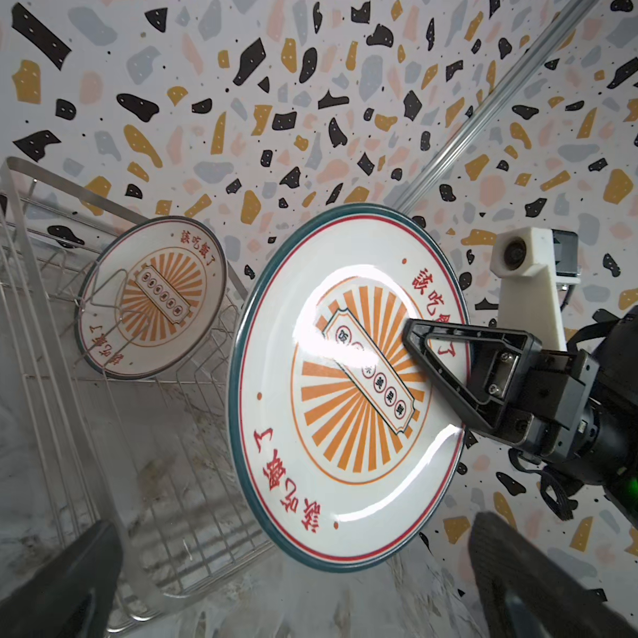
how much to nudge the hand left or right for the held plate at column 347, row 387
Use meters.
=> 0.03 meters to the right
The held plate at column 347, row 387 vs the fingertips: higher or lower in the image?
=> higher
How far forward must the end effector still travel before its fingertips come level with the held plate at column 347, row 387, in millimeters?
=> 98 millimeters
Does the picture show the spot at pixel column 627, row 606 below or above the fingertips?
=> below
